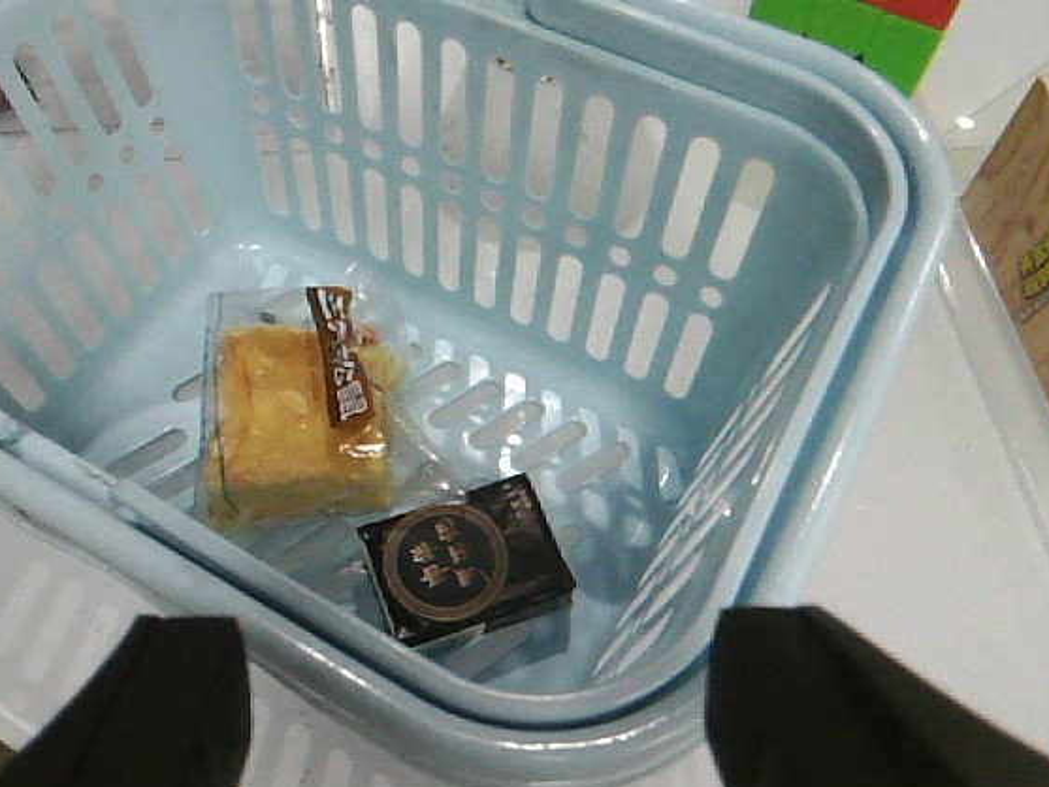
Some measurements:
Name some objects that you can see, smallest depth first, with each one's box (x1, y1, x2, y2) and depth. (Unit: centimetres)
black box: [358, 474, 576, 646]; 36.0 cm
packaged yellow bread: [198, 286, 405, 529]; 37.1 cm

